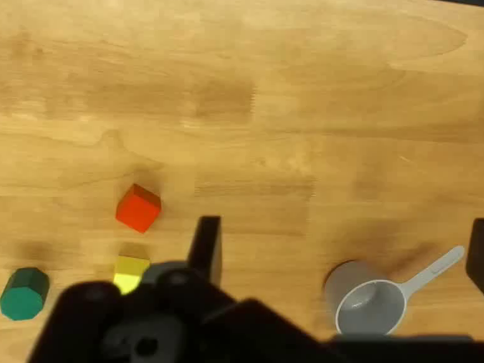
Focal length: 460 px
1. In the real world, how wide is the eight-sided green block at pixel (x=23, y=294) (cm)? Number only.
3.9
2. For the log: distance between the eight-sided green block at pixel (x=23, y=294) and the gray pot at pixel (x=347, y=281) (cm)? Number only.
33.7
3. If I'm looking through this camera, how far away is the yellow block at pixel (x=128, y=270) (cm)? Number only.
47.6
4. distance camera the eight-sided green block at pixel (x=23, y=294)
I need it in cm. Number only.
44.3
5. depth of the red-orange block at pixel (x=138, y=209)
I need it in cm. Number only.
44.9
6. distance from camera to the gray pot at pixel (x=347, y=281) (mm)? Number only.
531
